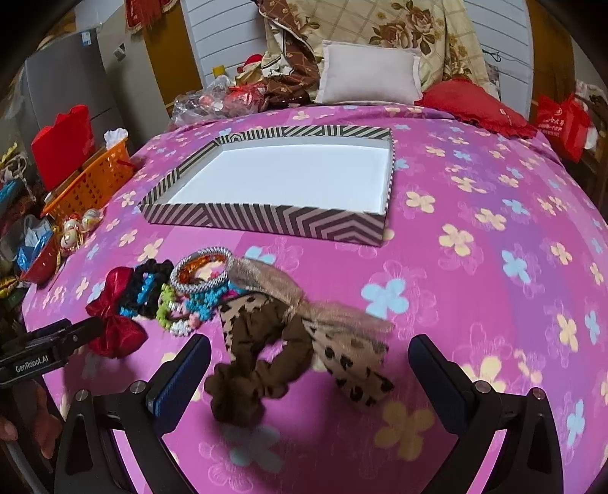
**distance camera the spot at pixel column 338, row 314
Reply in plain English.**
About 0.128 meters.

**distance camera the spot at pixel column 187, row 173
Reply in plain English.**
About 0.345 meters.

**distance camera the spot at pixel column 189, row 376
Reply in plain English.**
About 0.081 meters.

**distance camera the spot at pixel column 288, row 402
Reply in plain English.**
About 0.130 meters.

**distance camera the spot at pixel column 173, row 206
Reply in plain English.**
About 0.238 meters.

